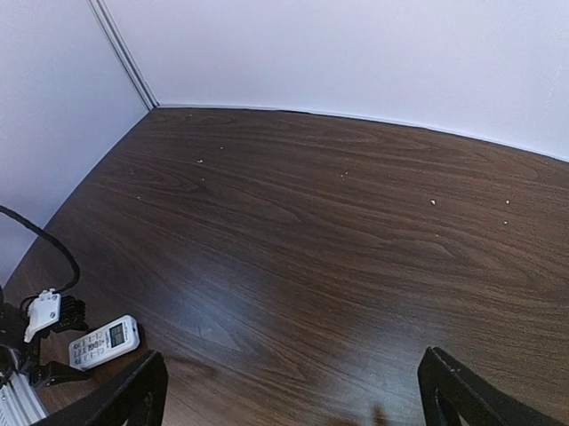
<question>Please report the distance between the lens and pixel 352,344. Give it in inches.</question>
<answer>11.5 in</answer>
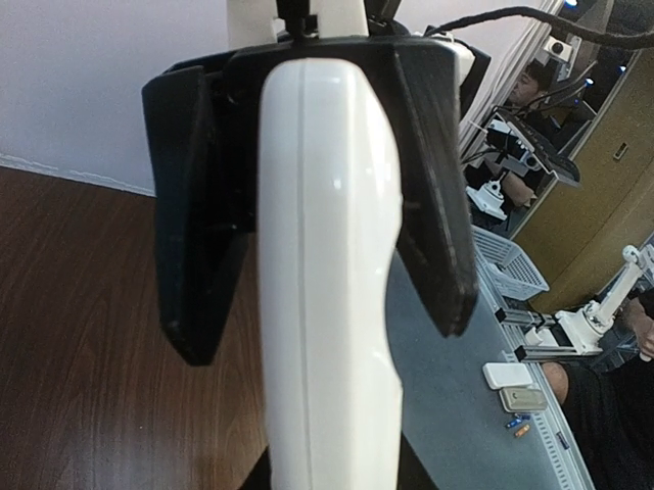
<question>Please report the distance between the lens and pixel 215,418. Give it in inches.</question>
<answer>14.0 in</answer>
